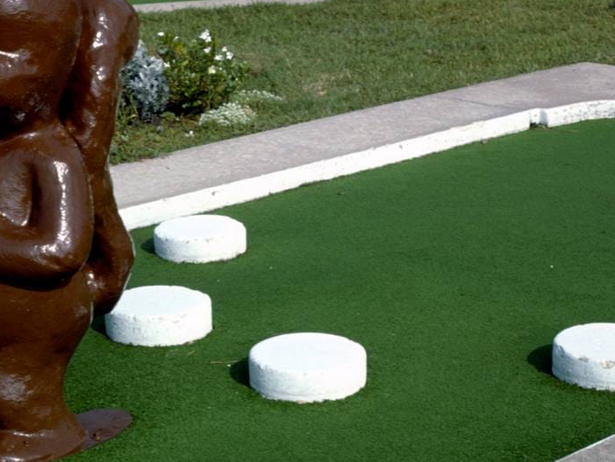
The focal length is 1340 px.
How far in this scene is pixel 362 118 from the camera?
25.8 feet

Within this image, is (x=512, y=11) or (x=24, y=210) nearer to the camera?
(x=24, y=210)

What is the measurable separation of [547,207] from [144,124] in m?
2.85

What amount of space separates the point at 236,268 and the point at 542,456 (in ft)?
6.70

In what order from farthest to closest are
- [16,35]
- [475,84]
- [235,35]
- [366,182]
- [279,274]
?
[235,35]
[475,84]
[366,182]
[279,274]
[16,35]

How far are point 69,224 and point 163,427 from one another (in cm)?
88

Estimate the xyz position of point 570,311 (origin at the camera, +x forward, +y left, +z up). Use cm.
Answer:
(527, -103, -32)

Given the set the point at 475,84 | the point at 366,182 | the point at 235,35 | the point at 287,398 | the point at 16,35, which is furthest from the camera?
the point at 235,35

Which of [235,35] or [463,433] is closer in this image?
[463,433]

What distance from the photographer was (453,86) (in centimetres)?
883

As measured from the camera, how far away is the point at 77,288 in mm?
4076

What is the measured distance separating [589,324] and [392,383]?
75 centimetres

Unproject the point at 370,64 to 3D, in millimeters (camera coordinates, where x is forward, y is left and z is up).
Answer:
(9679, -456, 1205)

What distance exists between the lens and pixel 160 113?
8.35m

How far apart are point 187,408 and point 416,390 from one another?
2.57 feet

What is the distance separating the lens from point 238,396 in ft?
15.0

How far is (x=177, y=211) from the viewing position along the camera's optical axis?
6.52 meters

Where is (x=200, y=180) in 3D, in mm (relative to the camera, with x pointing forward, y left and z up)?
(6739, 542, 253)

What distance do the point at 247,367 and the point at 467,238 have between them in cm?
167

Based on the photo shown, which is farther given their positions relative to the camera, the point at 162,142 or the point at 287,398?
the point at 162,142

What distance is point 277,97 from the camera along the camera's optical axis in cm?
883

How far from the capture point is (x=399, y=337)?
16.6ft

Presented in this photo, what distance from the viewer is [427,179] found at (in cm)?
694
